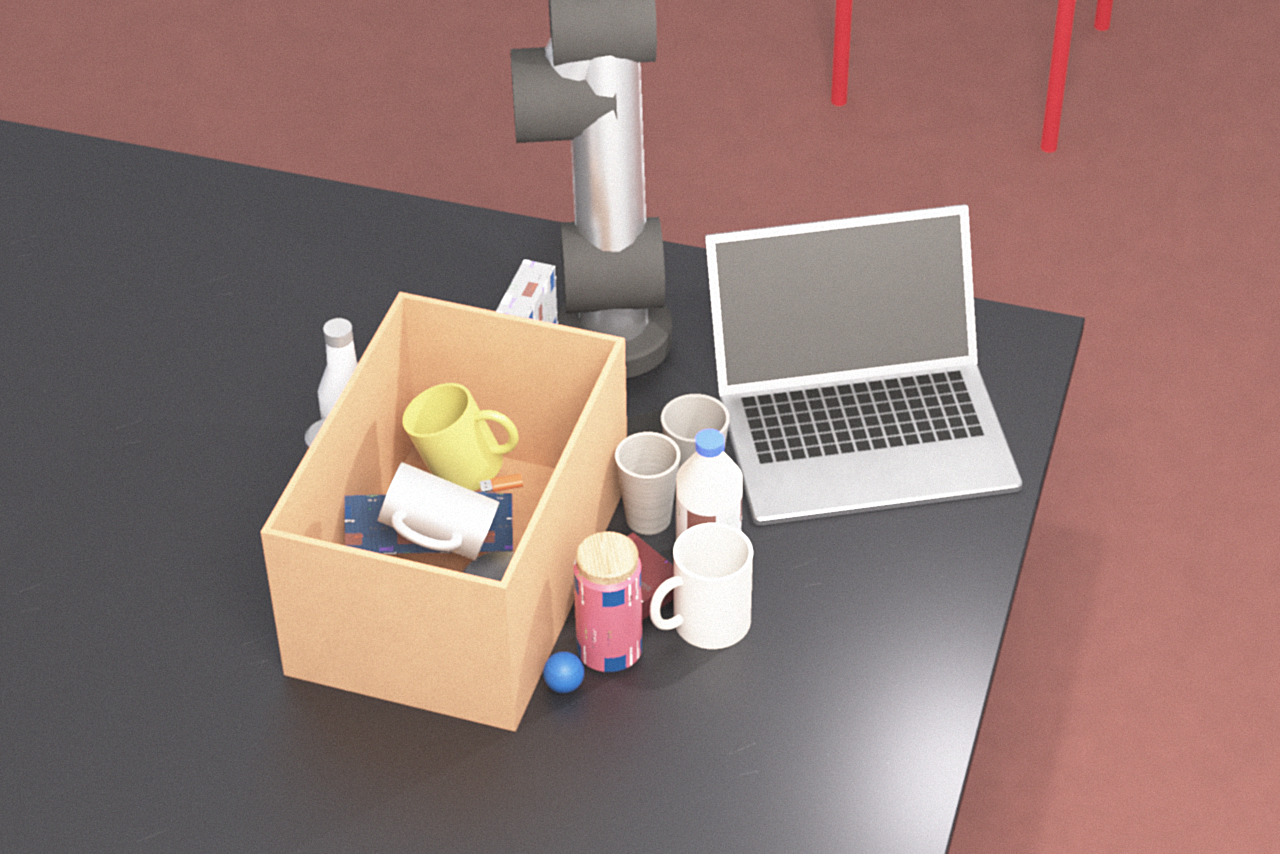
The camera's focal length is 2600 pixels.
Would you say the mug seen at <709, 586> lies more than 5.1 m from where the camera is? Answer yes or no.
No

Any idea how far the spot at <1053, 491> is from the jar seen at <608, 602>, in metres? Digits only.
1.39

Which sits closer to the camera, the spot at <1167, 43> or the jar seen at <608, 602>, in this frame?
jar seen at <608, 602>

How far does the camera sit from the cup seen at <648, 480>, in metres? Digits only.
2.82

